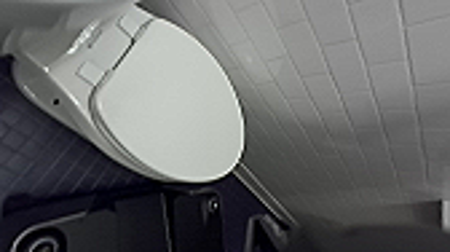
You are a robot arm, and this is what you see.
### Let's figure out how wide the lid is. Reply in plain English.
Edge to edge, the lid spans 40.2 cm.

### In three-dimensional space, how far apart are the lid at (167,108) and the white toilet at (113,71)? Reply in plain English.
Straight-line distance, the lid at (167,108) to the white toilet at (113,71): 13.7 cm.

